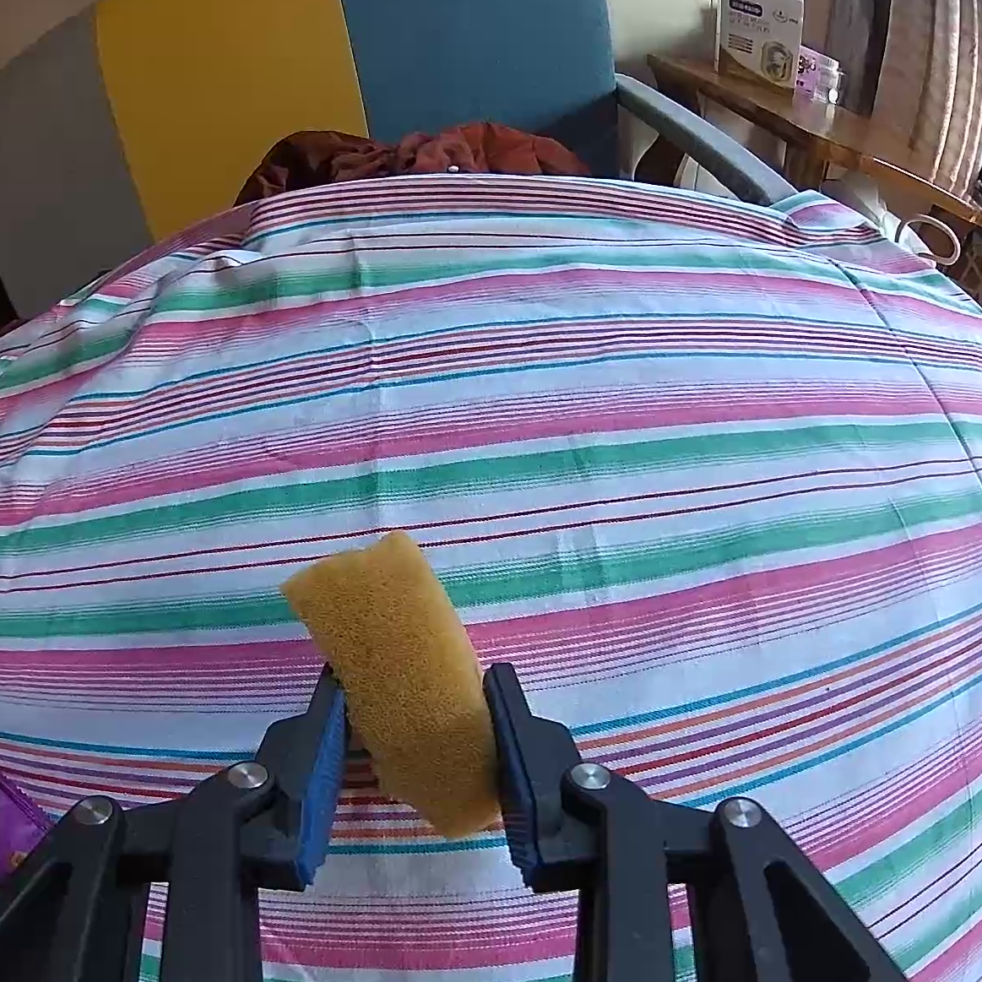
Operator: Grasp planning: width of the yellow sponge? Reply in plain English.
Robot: It's about 3.1 centimetres across.
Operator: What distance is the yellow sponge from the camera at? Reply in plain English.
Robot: Depth: 11.1 centimetres.
